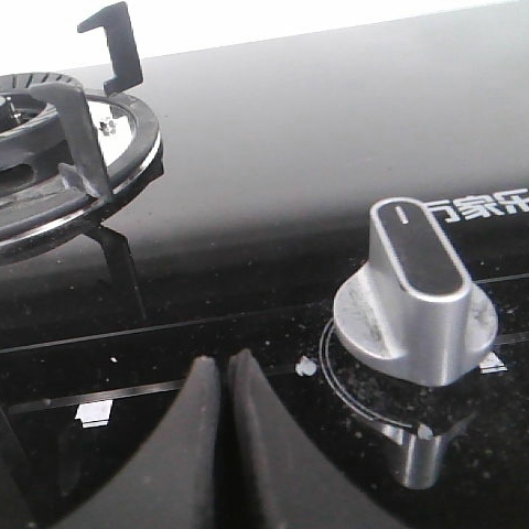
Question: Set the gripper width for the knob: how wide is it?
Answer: 3.7 centimetres

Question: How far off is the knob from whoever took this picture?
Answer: 12.8 centimetres

